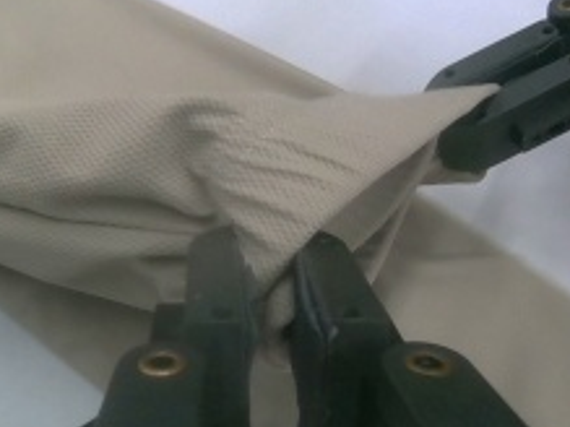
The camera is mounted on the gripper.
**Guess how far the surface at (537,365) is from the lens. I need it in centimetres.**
19.4 cm.

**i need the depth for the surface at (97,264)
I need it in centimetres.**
12.7 cm.

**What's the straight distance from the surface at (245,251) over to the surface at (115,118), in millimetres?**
45 mm.

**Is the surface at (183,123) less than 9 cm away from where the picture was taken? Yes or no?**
No.

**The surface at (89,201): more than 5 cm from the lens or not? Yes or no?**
Yes.

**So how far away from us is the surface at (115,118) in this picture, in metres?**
0.120 m.

